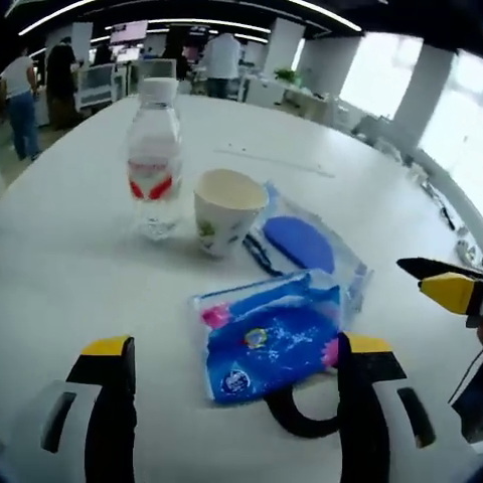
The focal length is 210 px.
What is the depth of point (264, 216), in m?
0.288
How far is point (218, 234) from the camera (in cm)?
21.2
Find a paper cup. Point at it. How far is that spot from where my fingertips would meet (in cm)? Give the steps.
Where the fingertips would meet: at (224, 331), depth ≈ 12.4 cm
Paper cup: at (229, 200), depth ≈ 19.8 cm
Ahead = object depth - fingertip depth = 19.8 - 12.4 = 7.4 cm
Right of the fingertips ≈ 0.3 cm
Down from the fingertips ≈ -9.6 cm
Total distance = sqrt(ahead^2 + right^2 + down^2) = sqrt(7.4^2 + 0.3^2 + (-9.6)^2) = 12.1 cm
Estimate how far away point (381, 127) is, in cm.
153.2
